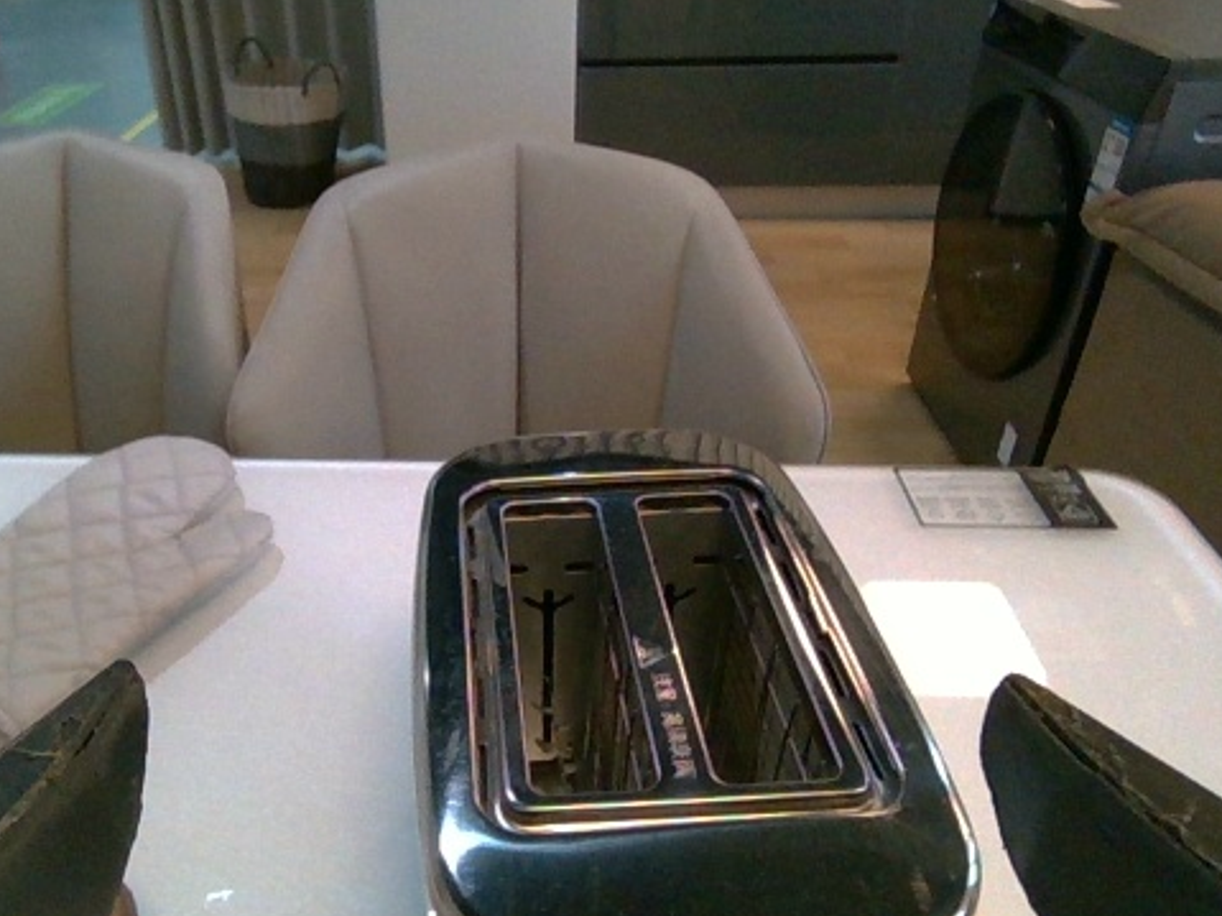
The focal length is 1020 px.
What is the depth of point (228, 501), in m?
0.718
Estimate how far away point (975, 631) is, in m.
0.612
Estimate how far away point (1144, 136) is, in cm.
150.4
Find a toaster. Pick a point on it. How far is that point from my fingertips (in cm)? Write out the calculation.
Where the fingertips would meet: pixel (559, 704), depth ≈ 10.0 cm
Toaster: pixel (684, 871), depth ≈ 26.1 cm
Ahead = object depth - fingertip depth = 26.1 - 10.0 = 16.1 cm
Right of the fingertips ≈ 4.5 cm
Down from the fingertips ≈ 7.9 cm
Distance = sqrt(ahead^2 + right^2 + down^2) = sqrt(16.1^2 + 4.5^2 + 7.9^2) = 18.5 cm
